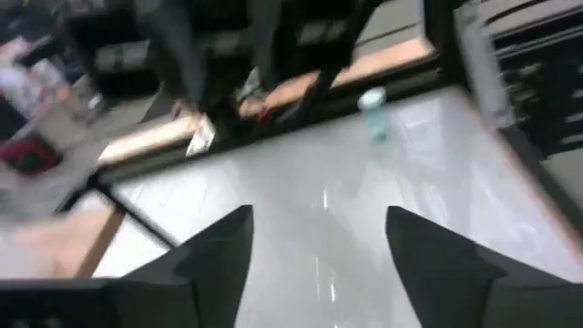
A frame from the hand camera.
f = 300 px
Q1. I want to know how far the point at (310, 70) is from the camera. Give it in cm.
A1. 22.1 centimetres.

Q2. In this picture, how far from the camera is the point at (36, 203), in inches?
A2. 100.6 inches.

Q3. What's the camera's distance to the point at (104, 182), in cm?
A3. 58.5 centimetres.

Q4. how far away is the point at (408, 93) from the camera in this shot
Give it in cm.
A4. 42.0 centimetres.

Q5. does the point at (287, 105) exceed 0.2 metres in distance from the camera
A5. Yes.

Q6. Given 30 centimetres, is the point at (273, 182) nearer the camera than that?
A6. No.

